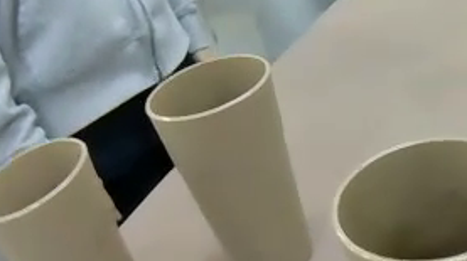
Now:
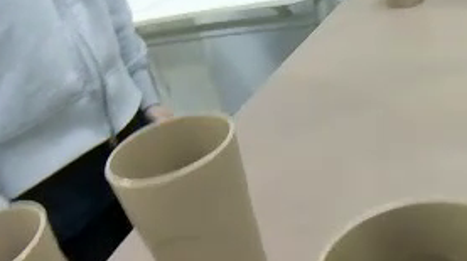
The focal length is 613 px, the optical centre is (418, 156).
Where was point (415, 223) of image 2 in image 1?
[433, 160]
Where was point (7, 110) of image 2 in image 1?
[55, 56]
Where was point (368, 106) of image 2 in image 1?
[407, 54]
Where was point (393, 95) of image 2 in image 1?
[432, 44]
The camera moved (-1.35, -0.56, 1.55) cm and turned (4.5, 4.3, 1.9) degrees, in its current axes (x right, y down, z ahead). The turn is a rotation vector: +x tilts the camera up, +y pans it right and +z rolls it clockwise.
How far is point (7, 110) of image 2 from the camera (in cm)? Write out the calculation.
Same point in image 1: (55, 56)
Lens distortion: too large to triangulate
Depth ≈ 60.2 cm
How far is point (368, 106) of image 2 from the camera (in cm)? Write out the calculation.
Same point in image 1: (407, 54)
Lens distortion: small
Corrected for the turn = (407, 54) rotated by (-4.5, -4.3, -1.9) degrees = (359, 104)
Shift in x = 359 − 368 = -9 px, too small to triangulate
Depth ≈ 74.6 cm
